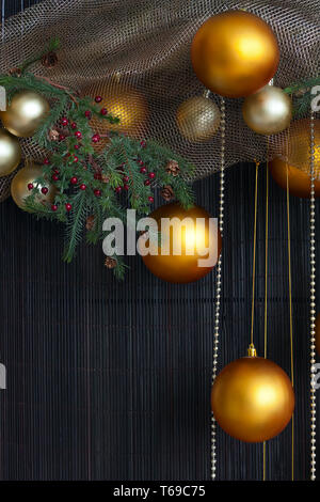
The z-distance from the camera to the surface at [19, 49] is 100.4 cm.
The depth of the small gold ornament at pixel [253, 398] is 93.6 cm.
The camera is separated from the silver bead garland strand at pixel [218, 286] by 103.2 cm.
